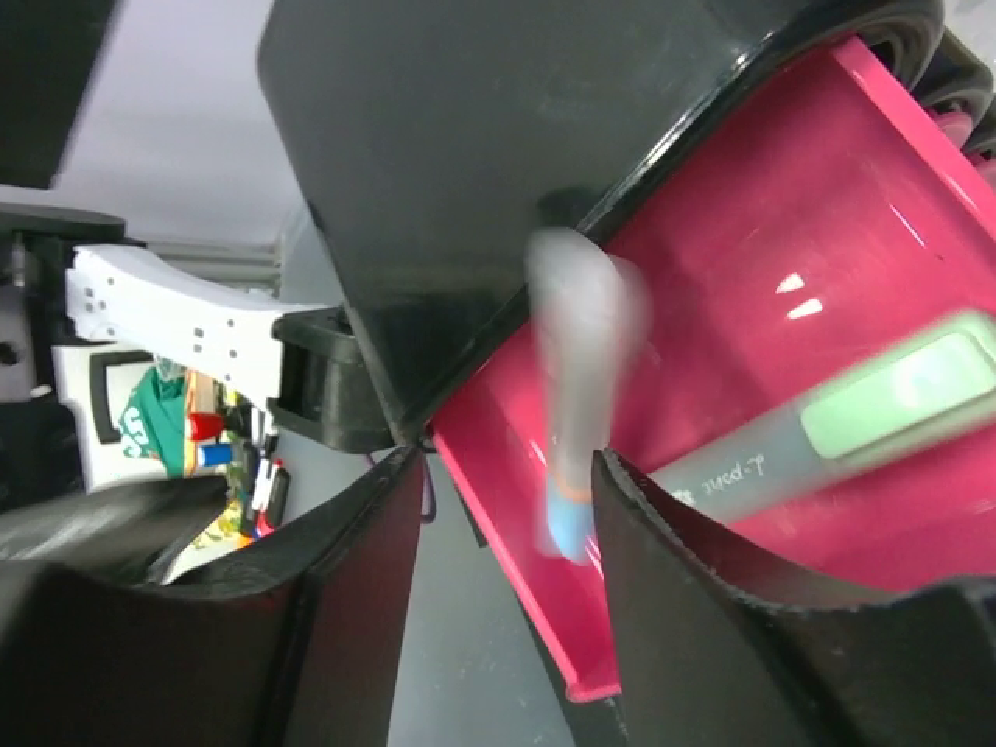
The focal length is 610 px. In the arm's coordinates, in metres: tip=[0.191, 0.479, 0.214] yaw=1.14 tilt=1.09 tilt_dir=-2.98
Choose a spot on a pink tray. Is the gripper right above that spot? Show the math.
Pink tray: pixel (831, 198)
Going straight down, the gripper lands at: (662, 431)
Error right in the picture ≈ 0.052 m
Error up in the picture ≈ 0.064 m
Picture right, in the arm's axes = (cos(yaw), sin(yaw)) = (cos(1.14), sin(1.14)) = (0.418, 0.909)
Picture up, in the arm's axes = (-sin(yaw), cos(yaw)) = (-0.909, 0.418)
Move = error right * picture right + error up * picture up = 0.052 * (0.418, 0.909) + 0.064 * (-0.909, 0.418) = (-0.036, 0.074) m
Goal = tip + move = (0.191, 0.479) + (-0.036, 0.074) = (0.155, 0.553) m
Distance to move = sqrt((-0.036)^2 + 0.074^2) = 0.082 m
Lined up (within 0.02 m)? 0.082 >= 0.02, so no
